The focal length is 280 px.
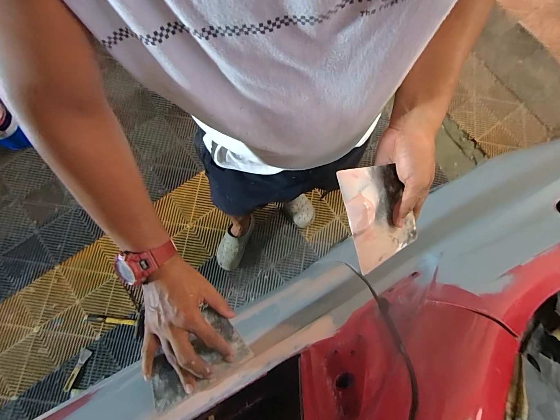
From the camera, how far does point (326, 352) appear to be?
0.39 meters

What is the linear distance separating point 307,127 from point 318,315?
28.7cm

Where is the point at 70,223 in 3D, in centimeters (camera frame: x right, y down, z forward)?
(-101.9, 6.7, 137.6)

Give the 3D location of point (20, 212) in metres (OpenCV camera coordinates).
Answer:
(-1.264, 0.011, 1.376)

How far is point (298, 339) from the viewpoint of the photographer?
1.374ft

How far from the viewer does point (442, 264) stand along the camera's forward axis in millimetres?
426

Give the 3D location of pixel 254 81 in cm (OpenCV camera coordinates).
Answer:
(-2.5, -12.8, 28.1)

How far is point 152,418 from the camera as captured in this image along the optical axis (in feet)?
1.23

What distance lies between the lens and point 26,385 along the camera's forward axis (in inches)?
47.32

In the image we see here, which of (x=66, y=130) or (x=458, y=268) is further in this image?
(x=458, y=268)

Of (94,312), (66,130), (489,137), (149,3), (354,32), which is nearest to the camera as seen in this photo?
(149,3)

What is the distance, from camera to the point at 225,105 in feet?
1.04

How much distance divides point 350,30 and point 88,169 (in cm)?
30.2

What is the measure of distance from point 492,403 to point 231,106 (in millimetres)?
381

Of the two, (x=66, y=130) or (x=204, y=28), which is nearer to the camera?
(x=204, y=28)

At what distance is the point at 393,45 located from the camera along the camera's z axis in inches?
10.03

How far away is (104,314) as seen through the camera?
1275 millimetres

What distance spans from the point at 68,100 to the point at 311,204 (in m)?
1.16

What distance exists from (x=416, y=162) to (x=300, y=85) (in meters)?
0.18

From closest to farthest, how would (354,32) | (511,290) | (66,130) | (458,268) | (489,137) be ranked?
(354,32)
(66,130)
(511,290)
(458,268)
(489,137)

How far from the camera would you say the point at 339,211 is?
56.41 inches

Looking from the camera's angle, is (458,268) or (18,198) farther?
(18,198)

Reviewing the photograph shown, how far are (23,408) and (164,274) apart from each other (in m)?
1.40
